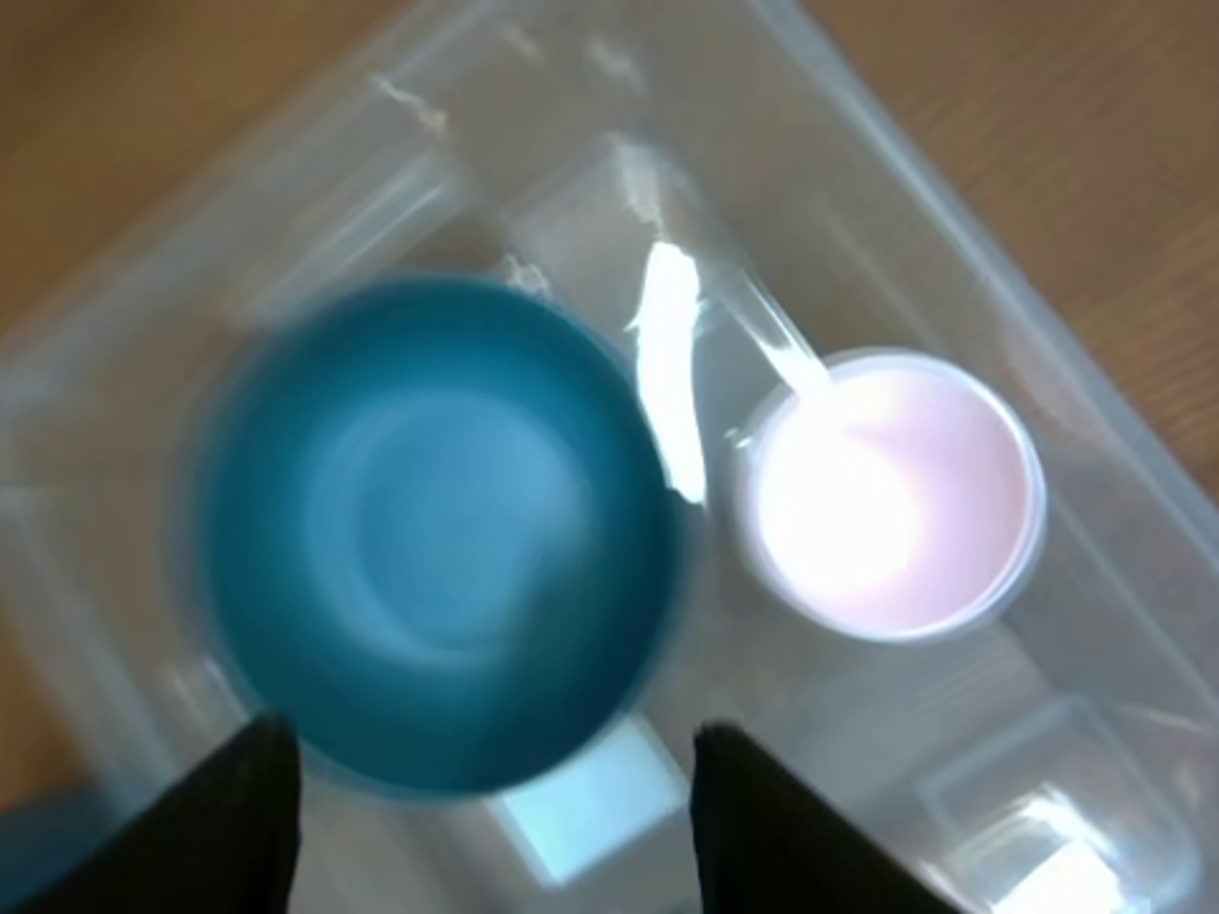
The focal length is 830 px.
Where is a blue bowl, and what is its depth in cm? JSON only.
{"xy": [435, 529], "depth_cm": 33.5}
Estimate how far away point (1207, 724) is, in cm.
30.8
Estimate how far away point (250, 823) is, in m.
0.076
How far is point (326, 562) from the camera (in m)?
0.331
